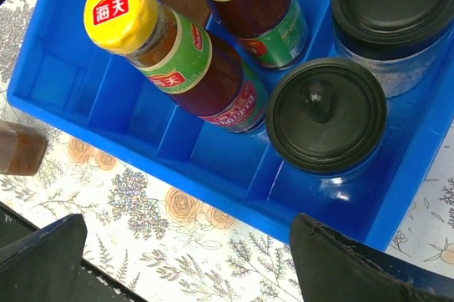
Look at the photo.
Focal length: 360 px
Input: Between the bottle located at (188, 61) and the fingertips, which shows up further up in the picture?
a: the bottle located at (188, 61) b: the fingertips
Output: a
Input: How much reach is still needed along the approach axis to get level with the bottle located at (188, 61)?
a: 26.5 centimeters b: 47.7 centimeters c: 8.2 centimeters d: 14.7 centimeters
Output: c
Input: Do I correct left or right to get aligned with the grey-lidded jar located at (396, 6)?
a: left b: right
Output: b
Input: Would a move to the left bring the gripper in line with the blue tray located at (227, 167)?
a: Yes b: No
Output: b
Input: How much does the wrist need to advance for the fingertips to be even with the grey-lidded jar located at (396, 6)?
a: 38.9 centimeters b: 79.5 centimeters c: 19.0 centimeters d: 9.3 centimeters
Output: d
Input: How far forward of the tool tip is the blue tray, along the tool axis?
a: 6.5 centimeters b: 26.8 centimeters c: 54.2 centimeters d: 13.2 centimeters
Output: d
